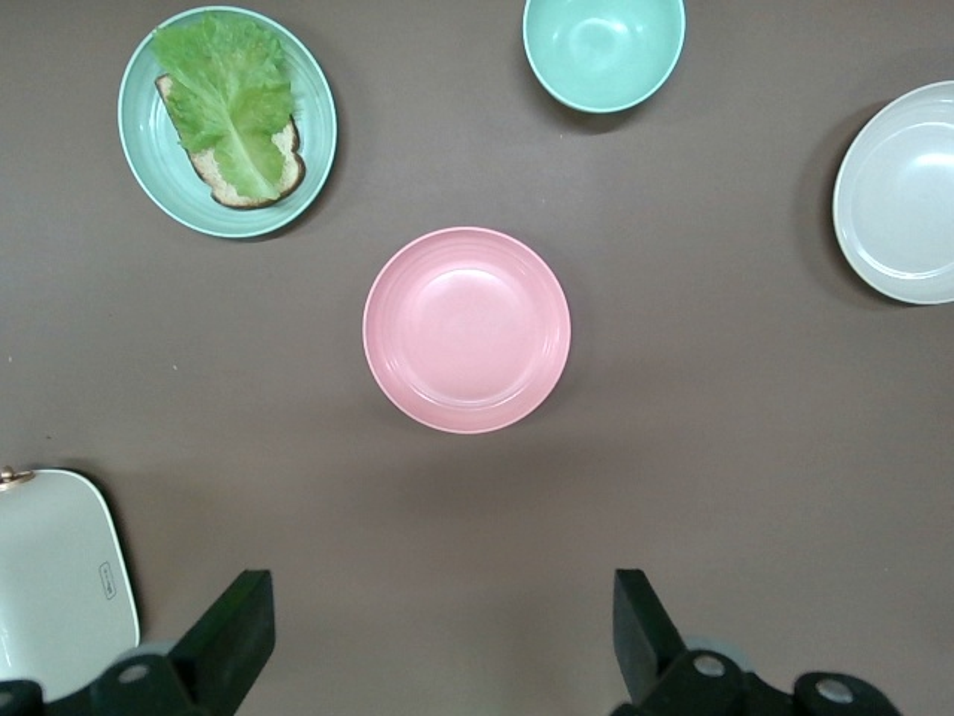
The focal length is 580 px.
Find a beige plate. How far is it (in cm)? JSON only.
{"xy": [901, 193], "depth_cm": 52.9}
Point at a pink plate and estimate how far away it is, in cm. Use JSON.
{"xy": [467, 330], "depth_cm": 57.0}
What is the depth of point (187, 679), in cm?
11.0
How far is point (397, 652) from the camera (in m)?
0.635
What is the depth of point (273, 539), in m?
0.615
